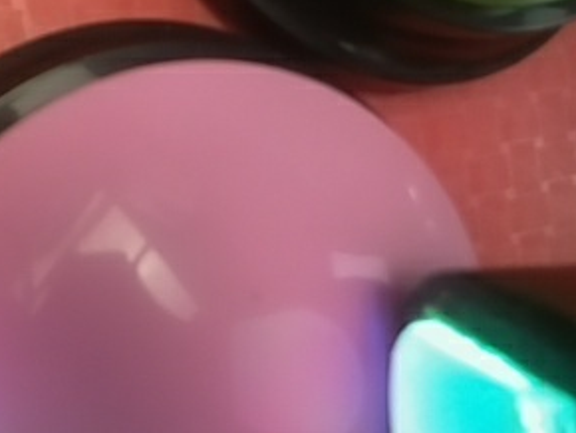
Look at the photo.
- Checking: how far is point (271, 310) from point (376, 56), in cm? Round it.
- 5 centimeters.
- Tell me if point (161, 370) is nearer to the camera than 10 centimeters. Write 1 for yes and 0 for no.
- 1
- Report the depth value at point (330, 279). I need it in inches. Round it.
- 3 inches.
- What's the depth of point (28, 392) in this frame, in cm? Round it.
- 6 centimeters.
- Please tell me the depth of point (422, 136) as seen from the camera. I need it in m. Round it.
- 0.12 meters.
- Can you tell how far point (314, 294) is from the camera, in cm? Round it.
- 8 centimeters.
